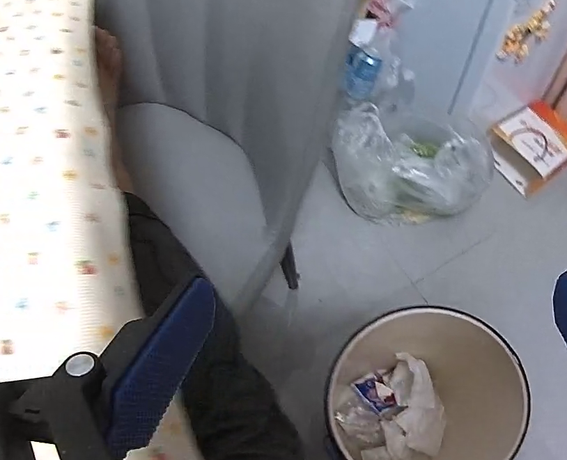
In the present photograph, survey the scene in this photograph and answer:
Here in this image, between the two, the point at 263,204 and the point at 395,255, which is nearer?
the point at 263,204

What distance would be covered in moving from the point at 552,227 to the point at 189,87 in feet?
3.273

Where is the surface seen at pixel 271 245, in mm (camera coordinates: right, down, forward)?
(-15, 19, 523)

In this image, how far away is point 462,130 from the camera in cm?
82.7

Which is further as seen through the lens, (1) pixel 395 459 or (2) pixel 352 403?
(2) pixel 352 403

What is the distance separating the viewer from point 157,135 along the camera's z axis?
0.605 meters

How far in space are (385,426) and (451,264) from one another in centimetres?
50.9

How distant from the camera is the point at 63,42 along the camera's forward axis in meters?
0.268

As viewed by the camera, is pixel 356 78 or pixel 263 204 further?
pixel 356 78

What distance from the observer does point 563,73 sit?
102.4 cm

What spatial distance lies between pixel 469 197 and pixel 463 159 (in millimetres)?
101

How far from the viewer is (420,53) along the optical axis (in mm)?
981

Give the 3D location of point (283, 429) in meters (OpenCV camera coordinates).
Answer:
(-0.008, 0.166, 0.329)

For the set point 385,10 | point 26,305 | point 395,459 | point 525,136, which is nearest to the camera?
point 26,305

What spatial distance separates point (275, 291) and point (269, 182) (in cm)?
48.8

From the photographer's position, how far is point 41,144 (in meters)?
0.214

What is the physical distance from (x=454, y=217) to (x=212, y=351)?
86.0 cm

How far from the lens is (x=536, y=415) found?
787 mm

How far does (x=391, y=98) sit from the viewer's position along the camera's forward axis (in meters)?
1.009

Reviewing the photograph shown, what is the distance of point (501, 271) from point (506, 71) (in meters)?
0.499

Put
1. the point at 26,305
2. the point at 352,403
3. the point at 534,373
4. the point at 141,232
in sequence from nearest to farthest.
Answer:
the point at 26,305
the point at 141,232
the point at 352,403
the point at 534,373

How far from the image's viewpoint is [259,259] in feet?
1.681

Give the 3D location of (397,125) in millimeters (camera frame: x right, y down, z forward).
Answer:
(260, -240, 939)
